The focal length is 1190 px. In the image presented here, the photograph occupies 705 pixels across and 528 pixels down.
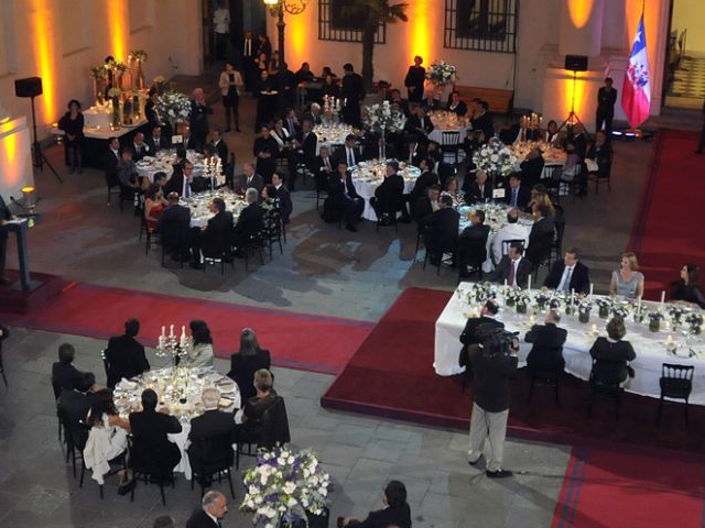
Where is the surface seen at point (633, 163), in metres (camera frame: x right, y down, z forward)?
(5.17, -1.85, 21.86)

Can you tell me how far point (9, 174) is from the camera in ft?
60.0

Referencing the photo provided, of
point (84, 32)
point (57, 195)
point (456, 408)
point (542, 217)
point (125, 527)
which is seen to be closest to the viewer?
point (125, 527)

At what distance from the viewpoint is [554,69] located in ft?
77.1

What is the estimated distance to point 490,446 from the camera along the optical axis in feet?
36.2

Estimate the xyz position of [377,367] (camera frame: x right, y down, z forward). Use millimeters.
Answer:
(274, 1152, 13209)

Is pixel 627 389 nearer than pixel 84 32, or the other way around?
pixel 627 389

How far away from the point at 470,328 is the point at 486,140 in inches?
352

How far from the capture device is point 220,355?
13.7 m

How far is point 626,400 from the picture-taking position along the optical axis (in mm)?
12342

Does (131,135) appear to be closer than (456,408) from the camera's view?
No

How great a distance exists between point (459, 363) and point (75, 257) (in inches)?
256

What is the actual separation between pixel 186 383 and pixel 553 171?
9199mm

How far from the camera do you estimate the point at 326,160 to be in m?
18.8

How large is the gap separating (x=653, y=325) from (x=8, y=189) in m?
10.5

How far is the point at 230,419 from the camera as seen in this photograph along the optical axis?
34.2 feet

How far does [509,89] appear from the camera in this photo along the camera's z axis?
84.7 feet

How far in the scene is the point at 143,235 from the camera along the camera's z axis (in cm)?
1766

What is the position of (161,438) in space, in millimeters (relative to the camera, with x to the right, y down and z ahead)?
(-1649, 1506, 10317)

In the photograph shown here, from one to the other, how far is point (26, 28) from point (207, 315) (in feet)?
29.4

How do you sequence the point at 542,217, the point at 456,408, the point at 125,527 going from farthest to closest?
1. the point at 542,217
2. the point at 456,408
3. the point at 125,527

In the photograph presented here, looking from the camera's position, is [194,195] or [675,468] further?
[194,195]

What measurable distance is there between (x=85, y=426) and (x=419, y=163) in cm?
931
